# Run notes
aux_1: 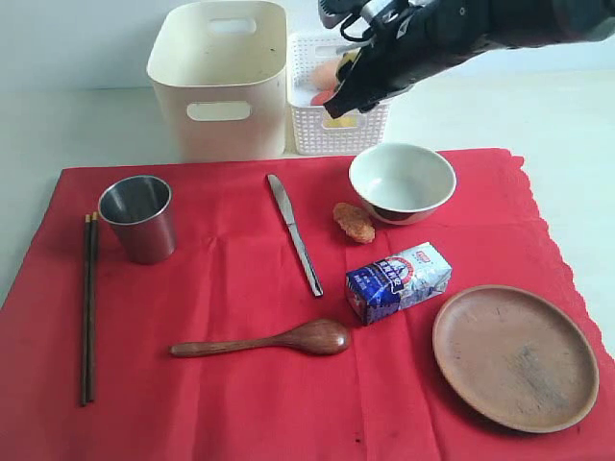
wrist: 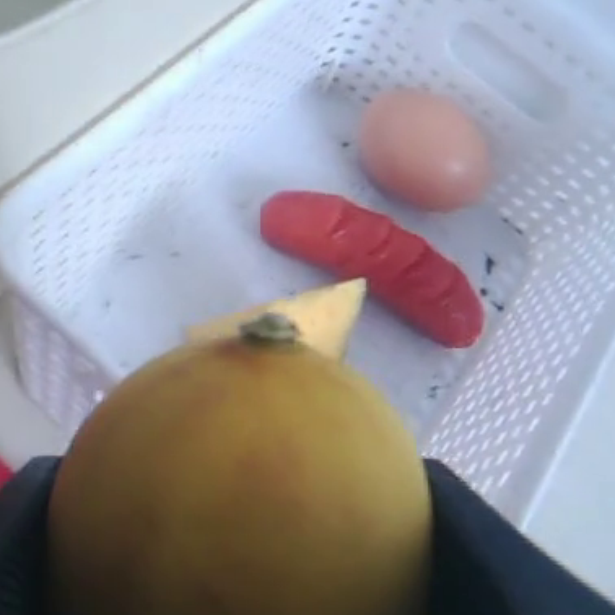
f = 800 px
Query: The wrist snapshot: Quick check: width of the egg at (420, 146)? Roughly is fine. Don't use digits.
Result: Five centimetres.
